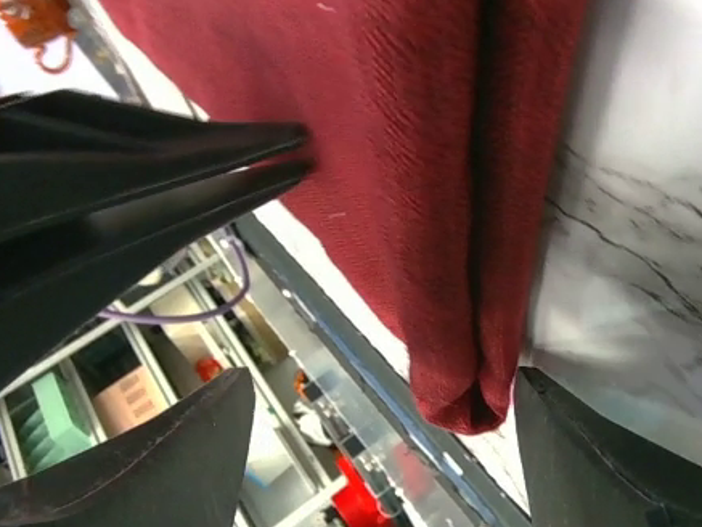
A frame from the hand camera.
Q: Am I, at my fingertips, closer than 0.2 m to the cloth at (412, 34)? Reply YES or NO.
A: YES.
